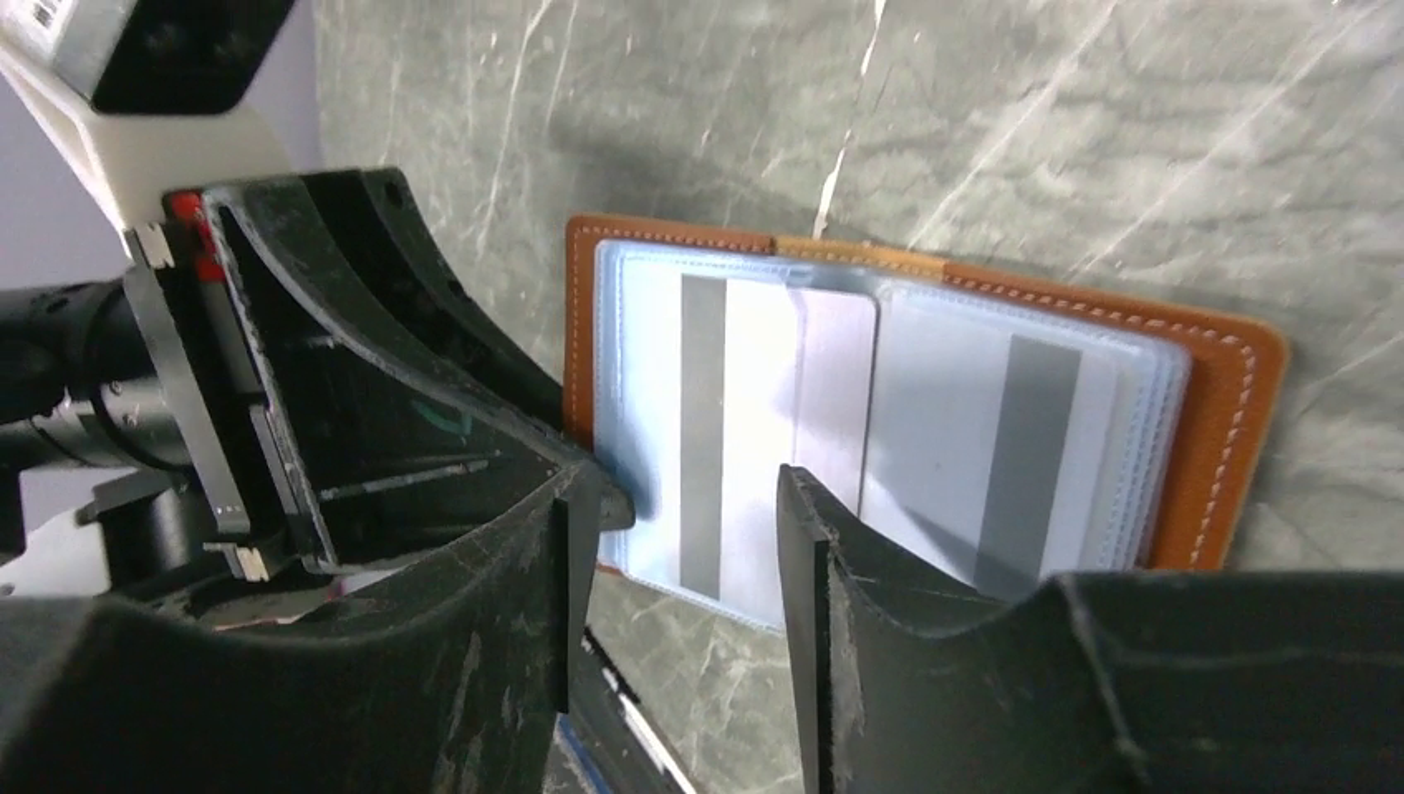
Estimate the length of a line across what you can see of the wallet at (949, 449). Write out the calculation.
Real span ≈ 15.1 cm
Edge pixels: (564, 406), (1247, 483)
Span in the image = √((1247 − 564)² + (483 − 406)²) = 687 px
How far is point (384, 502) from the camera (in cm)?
19.2
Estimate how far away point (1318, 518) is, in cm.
10.4
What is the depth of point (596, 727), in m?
0.319
